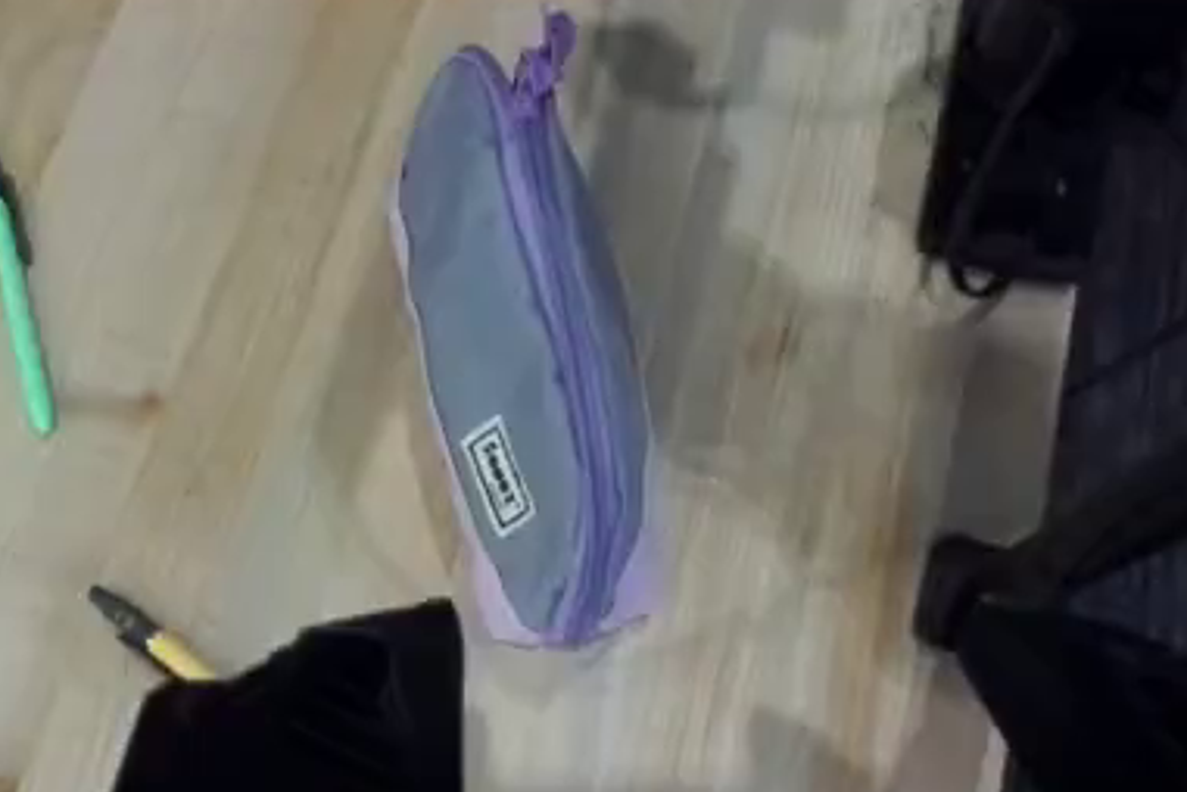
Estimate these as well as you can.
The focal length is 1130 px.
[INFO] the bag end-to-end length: 22.0 cm.
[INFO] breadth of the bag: 7.9 cm.
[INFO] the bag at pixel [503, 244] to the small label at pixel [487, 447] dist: 7.1 cm.
